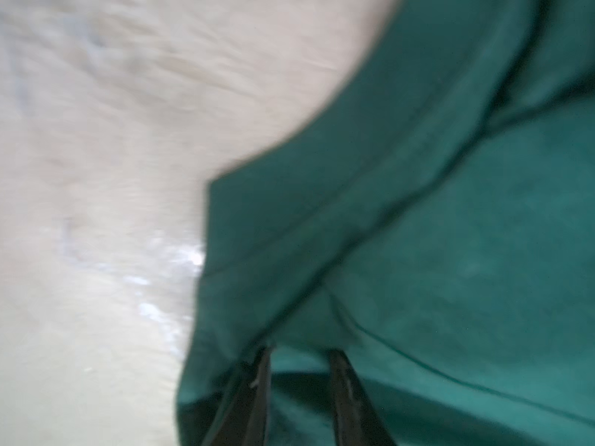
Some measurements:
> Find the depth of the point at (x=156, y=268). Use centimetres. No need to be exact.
I'd estimate 9 centimetres.
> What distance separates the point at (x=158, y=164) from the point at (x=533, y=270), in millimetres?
I get 131 millimetres.
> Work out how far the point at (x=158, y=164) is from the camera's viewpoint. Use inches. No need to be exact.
The depth is 3 inches.
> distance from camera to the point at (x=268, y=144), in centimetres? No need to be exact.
Maybe 8 centimetres.
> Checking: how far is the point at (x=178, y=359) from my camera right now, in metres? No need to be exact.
Roughly 0.10 metres.
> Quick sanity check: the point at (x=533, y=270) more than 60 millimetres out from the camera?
yes
